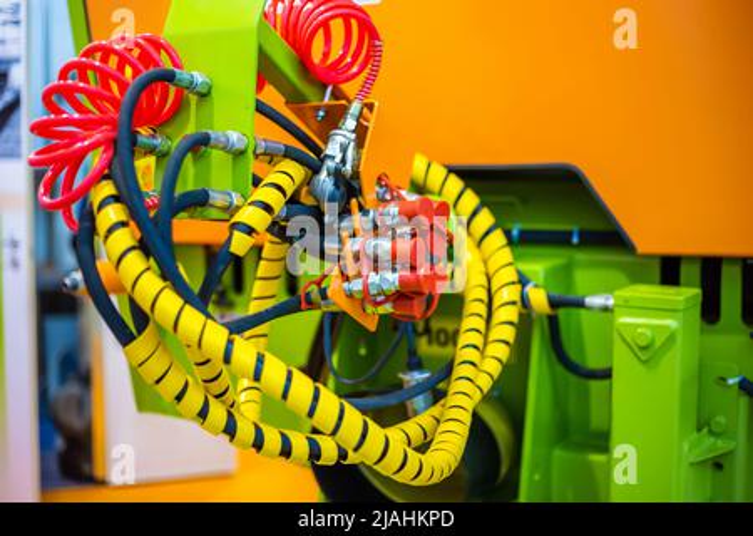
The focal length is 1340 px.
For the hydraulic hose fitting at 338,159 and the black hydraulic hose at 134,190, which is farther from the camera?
It would be the hydraulic hose fitting.
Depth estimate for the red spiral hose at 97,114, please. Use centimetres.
Around 177.7 centimetres.
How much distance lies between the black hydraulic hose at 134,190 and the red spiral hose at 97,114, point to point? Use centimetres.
My estimate is 15.7 centimetres.
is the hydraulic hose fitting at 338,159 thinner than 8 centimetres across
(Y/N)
Y
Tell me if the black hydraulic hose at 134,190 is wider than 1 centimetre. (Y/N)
Y
